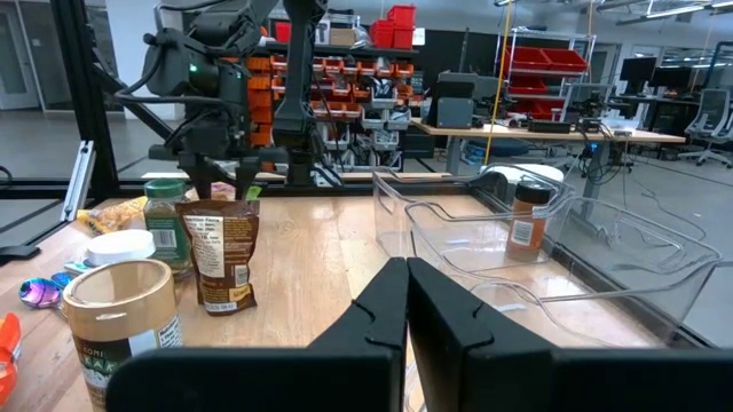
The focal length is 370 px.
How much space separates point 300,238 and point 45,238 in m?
0.363

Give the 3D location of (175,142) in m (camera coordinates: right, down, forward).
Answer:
(-0.249, -0.085, 0.476)

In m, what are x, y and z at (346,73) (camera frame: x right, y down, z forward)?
(-0.128, -0.801, 2.204)

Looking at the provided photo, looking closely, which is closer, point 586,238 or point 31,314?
point 31,314

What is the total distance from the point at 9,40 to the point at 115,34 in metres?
1.290

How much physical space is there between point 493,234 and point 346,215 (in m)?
0.271

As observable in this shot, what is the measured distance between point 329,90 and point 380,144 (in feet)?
1.493

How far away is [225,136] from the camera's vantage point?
17.63 inches

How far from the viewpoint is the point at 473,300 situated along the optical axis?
2.96 inches

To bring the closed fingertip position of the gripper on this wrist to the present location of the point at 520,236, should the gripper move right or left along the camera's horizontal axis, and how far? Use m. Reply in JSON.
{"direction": "right", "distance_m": 0.193}

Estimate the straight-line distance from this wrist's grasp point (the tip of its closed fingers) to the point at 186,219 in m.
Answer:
0.297

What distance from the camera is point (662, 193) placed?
11.457 ft

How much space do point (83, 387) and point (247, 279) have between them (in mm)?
153

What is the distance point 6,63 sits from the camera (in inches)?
163.12

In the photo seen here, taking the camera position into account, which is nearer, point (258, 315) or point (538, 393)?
point (538, 393)

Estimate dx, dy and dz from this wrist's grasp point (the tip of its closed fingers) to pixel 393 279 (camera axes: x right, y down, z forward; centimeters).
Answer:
(-0.5, -0.2, -2.2)

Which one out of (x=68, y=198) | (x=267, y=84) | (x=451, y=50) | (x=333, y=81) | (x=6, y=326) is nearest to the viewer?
(x=6, y=326)

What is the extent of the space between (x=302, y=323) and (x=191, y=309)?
0.396 ft

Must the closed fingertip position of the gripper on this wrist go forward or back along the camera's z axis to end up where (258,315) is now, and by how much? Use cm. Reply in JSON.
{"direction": "forward", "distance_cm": 27.6}

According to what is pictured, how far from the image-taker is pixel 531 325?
38.5 cm

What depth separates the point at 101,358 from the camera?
0.219 m

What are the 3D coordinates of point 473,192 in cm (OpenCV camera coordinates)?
(22.9, -3.3, 80.1)

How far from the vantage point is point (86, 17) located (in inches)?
23.42

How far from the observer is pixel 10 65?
4.172 m

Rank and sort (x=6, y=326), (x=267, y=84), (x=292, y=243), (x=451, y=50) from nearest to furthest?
(x=6, y=326) < (x=292, y=243) < (x=267, y=84) < (x=451, y=50)

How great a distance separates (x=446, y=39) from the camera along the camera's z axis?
423.0 centimetres

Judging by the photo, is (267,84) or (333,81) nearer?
(333,81)
